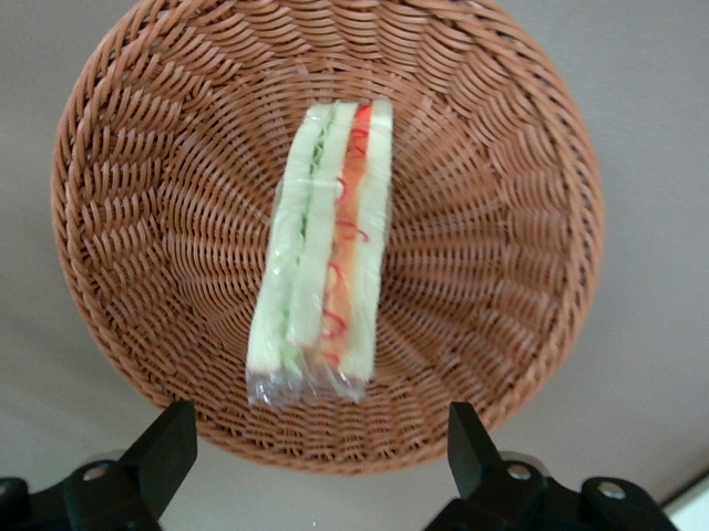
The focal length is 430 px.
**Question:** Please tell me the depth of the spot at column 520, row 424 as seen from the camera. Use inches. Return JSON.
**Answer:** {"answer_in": 12.6}

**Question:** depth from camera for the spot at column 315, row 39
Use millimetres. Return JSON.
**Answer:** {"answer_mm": 222}

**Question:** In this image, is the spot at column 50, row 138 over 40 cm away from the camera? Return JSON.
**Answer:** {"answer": false}

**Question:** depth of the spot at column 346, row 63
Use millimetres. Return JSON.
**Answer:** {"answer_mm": 232}

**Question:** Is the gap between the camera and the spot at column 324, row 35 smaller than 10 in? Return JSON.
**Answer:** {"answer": true}

